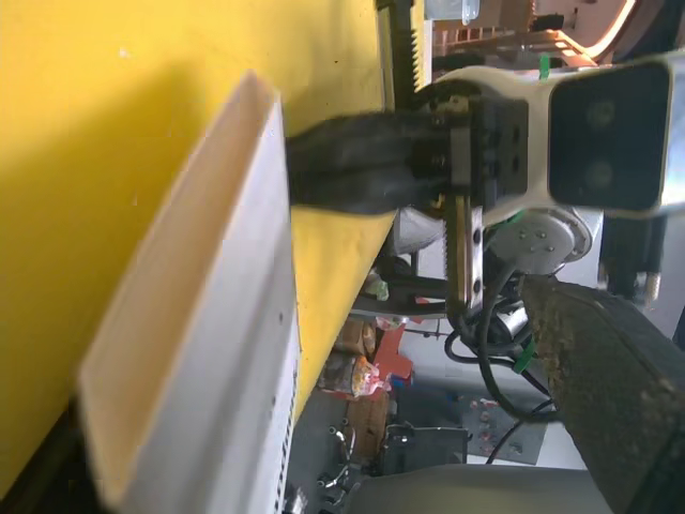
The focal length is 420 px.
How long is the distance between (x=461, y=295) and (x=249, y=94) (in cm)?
11.7

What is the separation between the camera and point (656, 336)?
0.066 metres

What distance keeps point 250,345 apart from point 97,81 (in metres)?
0.048

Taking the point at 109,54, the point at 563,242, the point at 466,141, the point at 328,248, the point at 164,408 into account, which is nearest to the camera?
the point at 164,408

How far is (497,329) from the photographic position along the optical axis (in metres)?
0.265

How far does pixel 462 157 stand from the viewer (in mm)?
142

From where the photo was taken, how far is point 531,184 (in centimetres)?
15.4

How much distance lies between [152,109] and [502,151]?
112mm

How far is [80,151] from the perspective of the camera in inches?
2.45

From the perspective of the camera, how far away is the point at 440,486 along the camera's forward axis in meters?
0.253

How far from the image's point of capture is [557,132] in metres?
0.139

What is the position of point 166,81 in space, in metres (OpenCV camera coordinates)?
(-0.033, -0.032, 0.078)

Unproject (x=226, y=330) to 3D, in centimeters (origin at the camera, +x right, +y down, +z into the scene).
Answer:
(-1.7, 1.1, 6.1)

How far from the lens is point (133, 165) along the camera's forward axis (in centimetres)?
7.2

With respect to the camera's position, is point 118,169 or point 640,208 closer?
point 118,169

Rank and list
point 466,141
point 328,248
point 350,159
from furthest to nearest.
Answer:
point 328,248
point 466,141
point 350,159

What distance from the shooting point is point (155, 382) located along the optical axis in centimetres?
4.7

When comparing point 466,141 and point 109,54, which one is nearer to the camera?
point 109,54

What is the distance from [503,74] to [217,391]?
0.154 metres

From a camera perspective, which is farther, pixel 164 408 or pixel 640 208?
pixel 640 208

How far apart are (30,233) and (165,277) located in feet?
0.067

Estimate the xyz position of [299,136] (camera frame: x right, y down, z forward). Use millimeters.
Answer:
(-12, -31, 112)

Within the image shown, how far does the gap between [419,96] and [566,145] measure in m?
0.057
